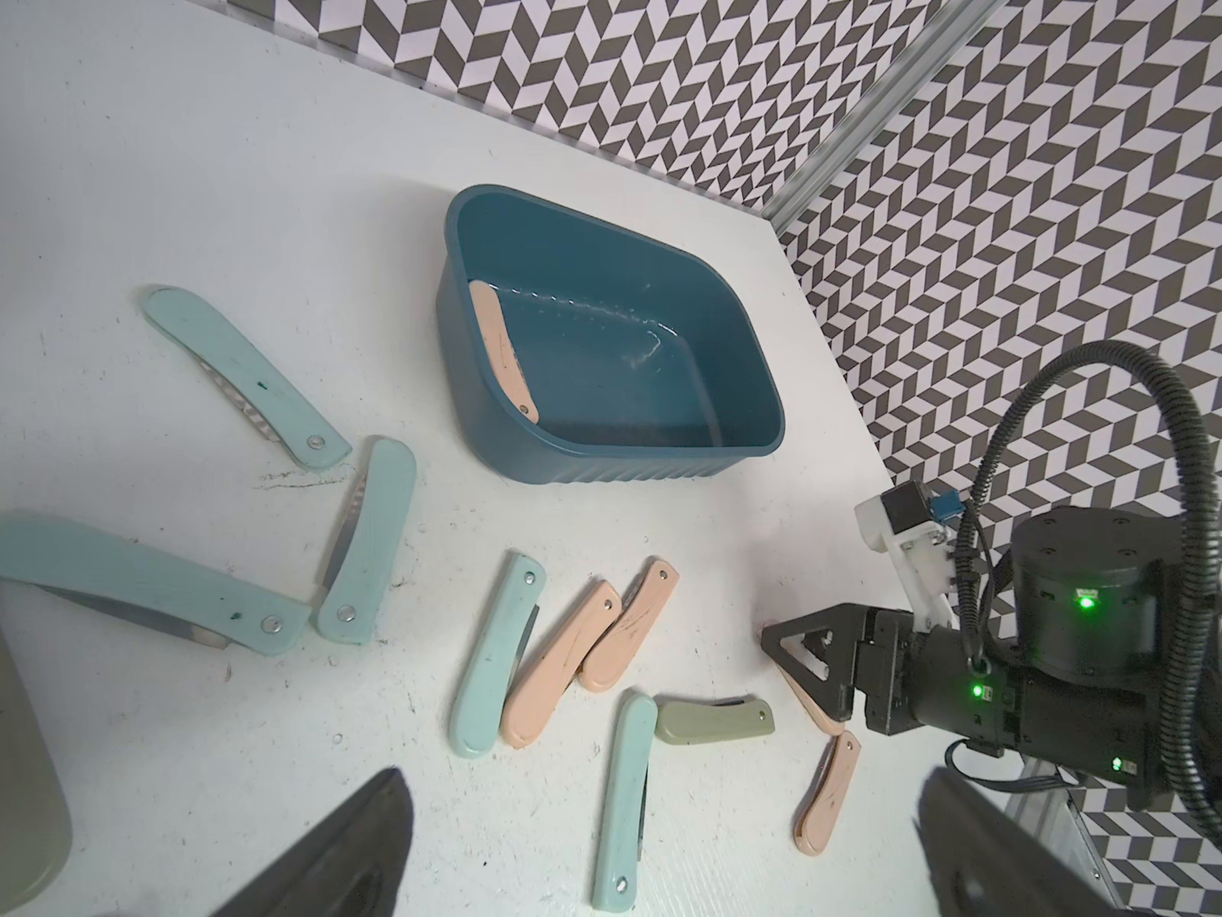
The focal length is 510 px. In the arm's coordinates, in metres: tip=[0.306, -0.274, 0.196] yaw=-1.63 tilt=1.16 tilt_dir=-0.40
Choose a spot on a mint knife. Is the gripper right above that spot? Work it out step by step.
Mint knife: pixel (625, 801)
Spot straight below the gripper: (391, 815)
Error right in the image ≈ 0.117 m
Error up in the image ≈ 0.009 m
Image right, in the arm's axes = (cos(yaw), sin(yaw)) = (cos(-1.63), sin(-1.63)) = (-0.059, -0.998)
Image up, in the arm's axes = (-sin(yaw), cos(yaw)) = (0.998, -0.059)
Move = error right × image right + error up × image up = 0.117 × (-0.059, -0.998) + 0.009 × (0.998, -0.059) = (0.002, -0.117) m
New position = tip + move = (0.306, -0.274) + (0.002, -0.117) = (0.308, -0.391) m
Length of the move = √(0.002² + (-0.117)²) = 0.117 m
Lined up (within 0.02 m)? 0.117 ≥ 0.02, so no
